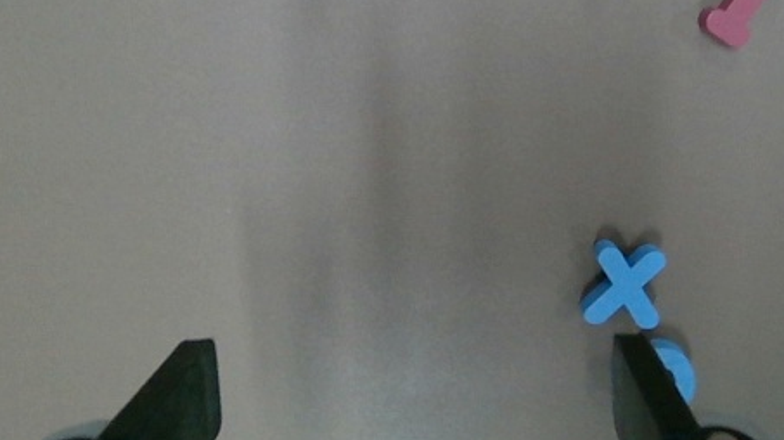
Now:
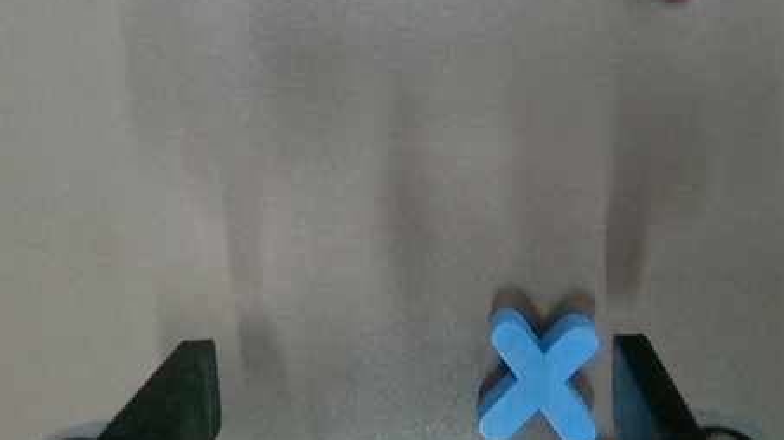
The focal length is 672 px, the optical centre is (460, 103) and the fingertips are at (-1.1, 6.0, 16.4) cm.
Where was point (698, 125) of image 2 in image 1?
[739, 127]
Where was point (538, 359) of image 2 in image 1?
[626, 272]
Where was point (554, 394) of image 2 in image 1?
[634, 295]
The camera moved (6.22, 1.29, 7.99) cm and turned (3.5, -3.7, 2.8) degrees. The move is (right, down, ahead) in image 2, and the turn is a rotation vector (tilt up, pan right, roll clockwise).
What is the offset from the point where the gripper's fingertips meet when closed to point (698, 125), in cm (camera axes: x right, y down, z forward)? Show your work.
Same point in image 1: (739, 127)
Lens distortion: small
Without the rotation = (739, 127) rotated by (-3.5, 3.7, -2.8) degrees = (794, 154)
Disparity in x = 794 - 698 = 96 px
Pixels from centre = 794 - 460 = 334 px
Depth = (focal length · move right - pixels from centre · move ahead) / disparity = (672 · 6.22 - 334 · 7.99) / 96 = (4179.84 - 2668.66) / 96 = 1511.18 / 96 = 15.7 cm
Right of the camera = (x - centre x) · depth / focal length = (698 - 460) · 15.7 / 672 = 5.6 cm
Down from the camera = (y - centre y) · depth / focal length = (125 - 103) · 15.7 / 672 = 0.5 cm
Offset = (right, down, depth) - fingertips = (5.6, 0.5, 15.7) - (-1.1, 6.0, 16.4) = (6.7, -5.5, -0.7) cm
If I closed now, would that point be between the fingertips? no
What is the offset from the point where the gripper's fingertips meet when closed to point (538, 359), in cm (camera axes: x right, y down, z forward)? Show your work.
Same point in image 1: (626, 272)
Lens distortion: small
Without the rotation = (626, 272) rotated by (-3.5, 3.7, -2.8) degrees = (686, 310)
Disparity in x = 686 - 538 = 148 px
Pixels from centre = 686 - 460 = 226 px
Depth = (focal length · move right - pixels from centre · move ahead) / disparity = (672 · 6.22 - 226 · 7.99) / 148 = (4179.84 - 1805.74) / 148 = 2374.1 / 148 = 16.0 cm
Right of the camera = (x - centre x) · depth / focal length = (538 - 460) · 16.0 / 672 = 1.9 cm
Down from the camera = (y - centre y) · depth / focal length = (359 - 103) · 16.0 / 672 = 6.1 cm
Offset = (right, down, depth) - fingertips = (1.9, 6.1, 16.0) - (-1.1, 6.0, 16.4) = (3.0, 0.1, -0.4) cm
If I closed now, would that point be between the fingertips? maybe
